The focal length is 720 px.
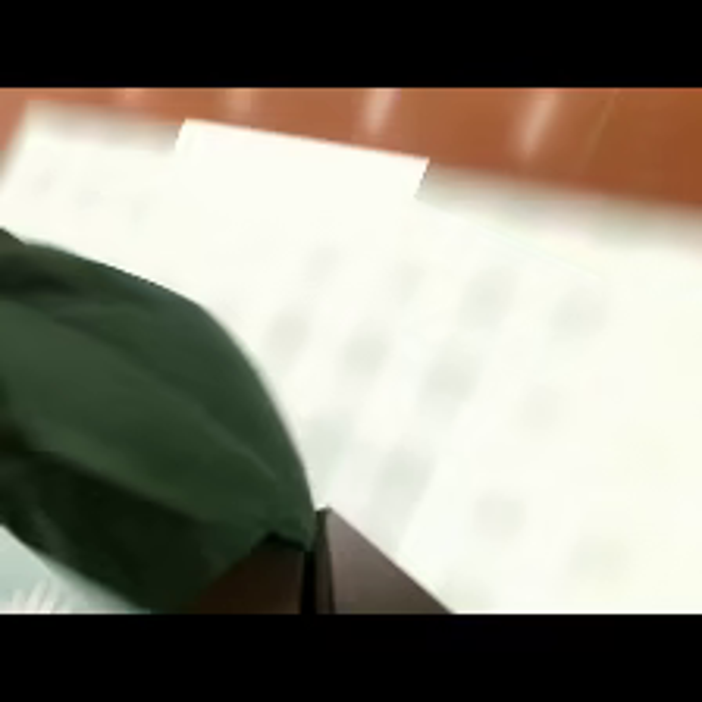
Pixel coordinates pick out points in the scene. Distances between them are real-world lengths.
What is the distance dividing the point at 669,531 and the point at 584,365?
13.1 cm

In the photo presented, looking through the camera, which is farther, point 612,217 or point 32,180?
point 32,180

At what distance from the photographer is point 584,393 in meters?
0.53

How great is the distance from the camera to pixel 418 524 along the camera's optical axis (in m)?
0.54

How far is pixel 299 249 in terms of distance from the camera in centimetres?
65.7

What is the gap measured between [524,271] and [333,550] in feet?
1.50

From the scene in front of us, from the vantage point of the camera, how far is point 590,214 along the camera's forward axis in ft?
1.83

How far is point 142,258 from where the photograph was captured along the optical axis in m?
0.73

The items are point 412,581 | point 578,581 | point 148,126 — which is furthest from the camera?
point 148,126

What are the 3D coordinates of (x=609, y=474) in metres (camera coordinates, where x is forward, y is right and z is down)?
(0.509, 0.215, 0.060)

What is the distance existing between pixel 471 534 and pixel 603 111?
348mm

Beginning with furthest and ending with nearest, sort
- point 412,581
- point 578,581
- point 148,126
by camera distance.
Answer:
point 148,126, point 578,581, point 412,581

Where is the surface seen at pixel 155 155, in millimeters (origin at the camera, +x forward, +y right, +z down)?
(771, -160, -252)

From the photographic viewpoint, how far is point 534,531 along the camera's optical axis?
0.51m

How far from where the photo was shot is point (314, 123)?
0.69 m

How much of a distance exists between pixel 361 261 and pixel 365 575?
507 millimetres

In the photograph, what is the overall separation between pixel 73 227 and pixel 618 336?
562 millimetres

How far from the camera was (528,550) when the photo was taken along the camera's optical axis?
0.51 metres

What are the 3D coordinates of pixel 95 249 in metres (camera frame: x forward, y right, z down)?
(0.758, -0.221, -0.149)

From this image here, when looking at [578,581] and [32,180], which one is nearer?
[578,581]

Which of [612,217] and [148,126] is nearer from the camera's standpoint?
[612,217]

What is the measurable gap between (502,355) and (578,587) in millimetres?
180

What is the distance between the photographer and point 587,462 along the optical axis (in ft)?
1.70
